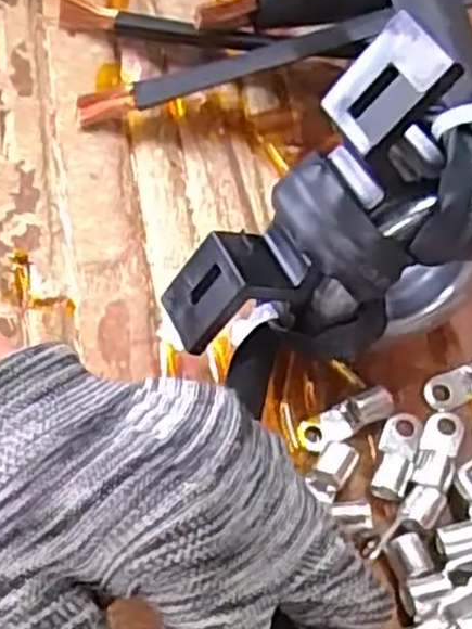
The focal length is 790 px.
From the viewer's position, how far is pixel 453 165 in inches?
8.90

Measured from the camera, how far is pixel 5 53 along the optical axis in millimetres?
328

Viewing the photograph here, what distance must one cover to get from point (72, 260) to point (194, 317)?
0.070 metres

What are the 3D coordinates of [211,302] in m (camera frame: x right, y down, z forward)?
(-0.008, -0.003, 0.236)

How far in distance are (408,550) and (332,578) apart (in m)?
0.067

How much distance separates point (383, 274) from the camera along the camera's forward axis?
0.761 ft

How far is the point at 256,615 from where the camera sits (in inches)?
6.52

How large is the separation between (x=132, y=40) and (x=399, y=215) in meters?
0.159

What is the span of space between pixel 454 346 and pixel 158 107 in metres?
0.142

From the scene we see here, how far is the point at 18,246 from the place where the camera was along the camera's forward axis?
284mm

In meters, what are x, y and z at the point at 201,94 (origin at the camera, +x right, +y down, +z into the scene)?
(-0.015, -0.084, 0.323)

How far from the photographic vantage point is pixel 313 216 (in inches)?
9.06

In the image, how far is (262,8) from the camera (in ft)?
1.065

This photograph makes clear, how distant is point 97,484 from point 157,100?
18.8 cm

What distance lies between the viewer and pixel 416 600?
0.763 ft

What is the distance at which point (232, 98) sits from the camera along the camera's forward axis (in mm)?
331

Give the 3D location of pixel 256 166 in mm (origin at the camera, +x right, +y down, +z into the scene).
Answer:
(6, -55, 318)
